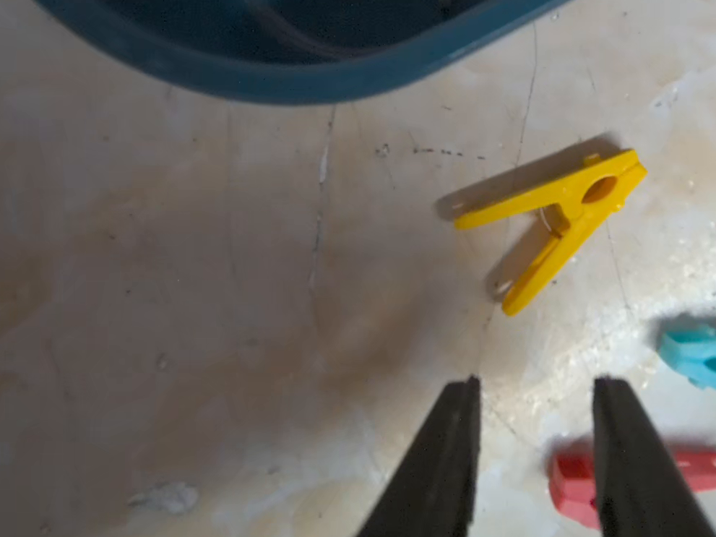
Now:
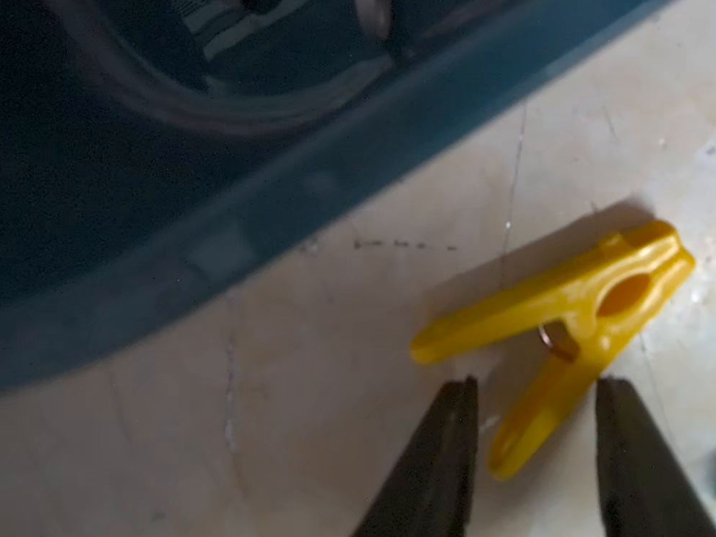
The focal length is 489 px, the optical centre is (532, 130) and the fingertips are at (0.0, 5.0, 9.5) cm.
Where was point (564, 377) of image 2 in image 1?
[555, 250]
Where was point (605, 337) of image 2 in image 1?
[584, 220]
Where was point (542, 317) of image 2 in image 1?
[544, 202]
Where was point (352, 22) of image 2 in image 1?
out of view
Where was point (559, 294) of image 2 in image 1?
[556, 187]
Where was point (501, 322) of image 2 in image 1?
[514, 205]
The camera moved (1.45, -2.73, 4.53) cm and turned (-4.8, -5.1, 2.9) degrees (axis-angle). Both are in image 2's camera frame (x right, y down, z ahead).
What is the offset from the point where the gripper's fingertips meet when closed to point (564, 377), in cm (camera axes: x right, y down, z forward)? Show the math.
In image 1: (555, 250)
Lens distortion: small
Without the rotation = (555, 250) rotated by (4.8, 5.1, -2.9) degrees = (603, 206)
Disparity in y = 206 - 377 = -171 px
Pixels from centre = 206 - 130 = 76 px
Depth = (focal length · move down - pixels from centre · move ahead) / disparity = (489 · (-2.73) - 76 · 4.53) / (-171) = (-1334.97 - 344.28) / (-171) = -1679.25 / (-171) = 9.8 cm
Right of the camera ≈ 0.6 cm
Down from the camera ≈ 4.6 cm
From the fingertips = (right, down, depth) - fingertips = (0.6, 4.6, 9.8) - (0.0, 5.0, 9.5) = (0.6, -0.4, 0.3) cm
Between the fingers? yes
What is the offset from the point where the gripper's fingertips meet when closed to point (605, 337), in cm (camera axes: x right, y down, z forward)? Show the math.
In image 1: (584, 220)
Lens distortion: small
Without the rotation = (584, 220) rotated by (4.8, 5.1, -2.9) degrees = (631, 175)
Disparity in y = 175 - 337 = -162 px
Pixels from centre = 175 - 130 = 45 px
Depth = (focal length · move down - pixels from centre · move ahead) / disparity = (489 · (-2.73) - 45 · 4.53) / (-162) = (-1334.97 - 203.85) / (-162) = -1538.82 / (-162) = 9.5 cm
Right of the camera ≈ 1.4 cm
Down from the camera ≈ 3.8 cm
From the fingertips = (right, down, depth) - fingertips = (1.4, 3.8, 9.5) - (0.0, 5.0, 9.5) = (1.4, -1.2, 0.0) cm
Between the fingers? maybe
